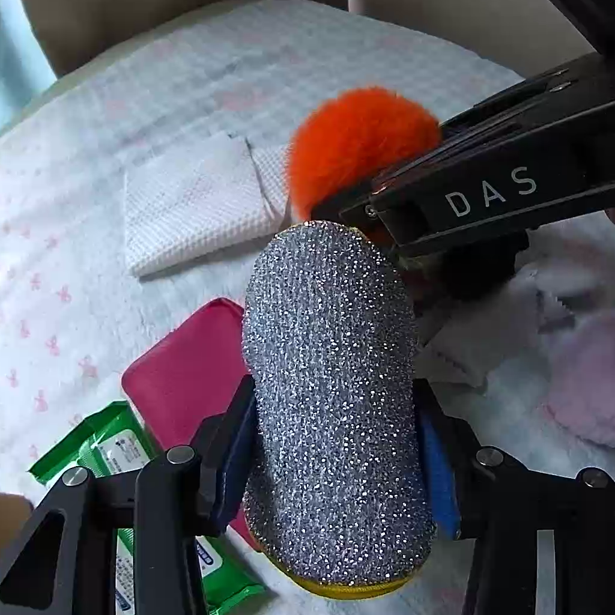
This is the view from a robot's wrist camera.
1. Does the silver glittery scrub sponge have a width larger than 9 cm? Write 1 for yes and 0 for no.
0
